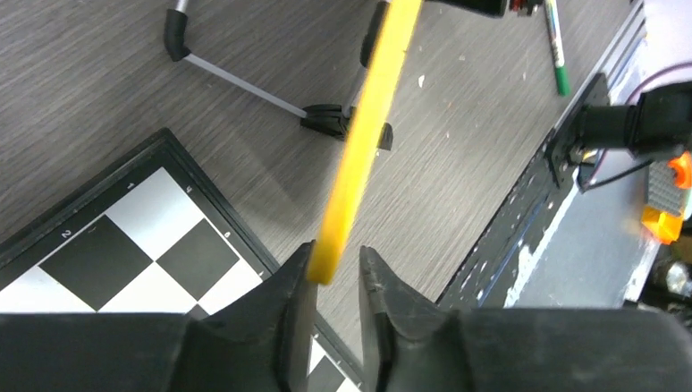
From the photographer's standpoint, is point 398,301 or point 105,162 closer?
point 398,301

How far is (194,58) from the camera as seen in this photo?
0.225m

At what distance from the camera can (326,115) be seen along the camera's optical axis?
10.92 inches

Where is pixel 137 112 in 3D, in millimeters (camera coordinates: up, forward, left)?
(46, 210, 114)

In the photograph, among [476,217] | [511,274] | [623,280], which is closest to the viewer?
[476,217]

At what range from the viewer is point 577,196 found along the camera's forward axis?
59.0cm

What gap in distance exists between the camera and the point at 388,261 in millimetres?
347

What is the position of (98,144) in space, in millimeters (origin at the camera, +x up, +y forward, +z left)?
(27, 200, 129)

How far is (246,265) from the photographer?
0.238 m

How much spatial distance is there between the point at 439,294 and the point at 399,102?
0.870 ft

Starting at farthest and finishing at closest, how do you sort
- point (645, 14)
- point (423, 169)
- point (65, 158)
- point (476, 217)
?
point (645, 14) > point (476, 217) > point (423, 169) > point (65, 158)

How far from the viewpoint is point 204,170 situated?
0.236 metres

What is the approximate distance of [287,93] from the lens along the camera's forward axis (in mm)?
267

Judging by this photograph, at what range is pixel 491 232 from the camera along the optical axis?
45.0 cm

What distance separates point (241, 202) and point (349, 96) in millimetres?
118

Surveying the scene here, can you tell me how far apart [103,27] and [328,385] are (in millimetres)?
274

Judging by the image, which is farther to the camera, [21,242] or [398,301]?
[21,242]

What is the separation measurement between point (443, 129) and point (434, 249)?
119 mm

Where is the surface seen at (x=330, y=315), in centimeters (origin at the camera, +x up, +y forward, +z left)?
(-9.7, 31.2, 1.2)

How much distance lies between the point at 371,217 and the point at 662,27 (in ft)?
2.337

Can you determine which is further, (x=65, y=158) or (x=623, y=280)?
(x=623, y=280)

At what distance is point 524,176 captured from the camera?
485mm

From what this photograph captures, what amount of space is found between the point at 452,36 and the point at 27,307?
37.6cm
